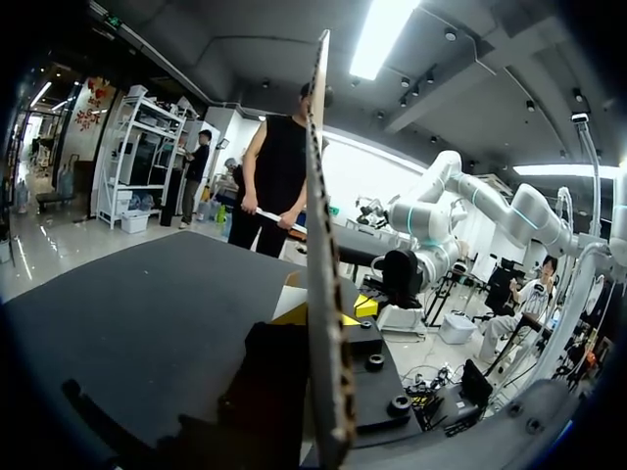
* **depth at the point at column 207, row 93:** 3.6 m
* **the point at column 298, row 125 z-depth:** 1.0 m
* **the point at column 456, row 222 depth from viewpoint:** 1.3 m
* **range to the point at column 431, row 357:** 1.4 m
* **viewer distance to the point at column 162, row 196:** 2.8 m
* **the point at column 302, row 257 depth (from camera):** 2.4 m
* **distance from camera to the point at column 460, row 273:** 1.7 m
